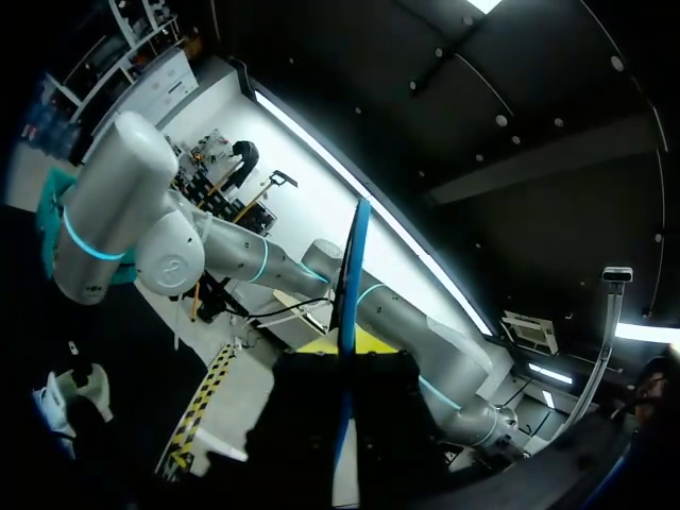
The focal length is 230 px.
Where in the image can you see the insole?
(352, 276)

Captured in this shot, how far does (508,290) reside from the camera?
3.324 metres

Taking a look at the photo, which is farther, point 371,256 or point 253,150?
point 371,256

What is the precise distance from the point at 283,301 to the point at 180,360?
2.103m

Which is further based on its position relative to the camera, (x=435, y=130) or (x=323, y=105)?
(x=323, y=105)

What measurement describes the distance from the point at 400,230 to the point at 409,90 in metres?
1.869

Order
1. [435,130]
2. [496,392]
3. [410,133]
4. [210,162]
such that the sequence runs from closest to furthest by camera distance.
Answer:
1. [435,130]
2. [410,133]
3. [210,162]
4. [496,392]

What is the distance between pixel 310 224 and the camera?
307.5cm

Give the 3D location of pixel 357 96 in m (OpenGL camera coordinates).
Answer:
(0.173, 2.079, -2.501)

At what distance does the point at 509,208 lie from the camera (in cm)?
222.3

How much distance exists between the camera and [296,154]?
10.013 ft

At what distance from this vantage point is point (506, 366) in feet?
12.136

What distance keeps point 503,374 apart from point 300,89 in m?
6.999

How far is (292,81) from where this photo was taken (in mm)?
2679

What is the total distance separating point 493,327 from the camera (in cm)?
360.4

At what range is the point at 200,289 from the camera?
2274mm

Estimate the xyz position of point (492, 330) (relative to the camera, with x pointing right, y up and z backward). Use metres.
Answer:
(2.996, -1.634, -3.609)

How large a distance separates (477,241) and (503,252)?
18.76 inches
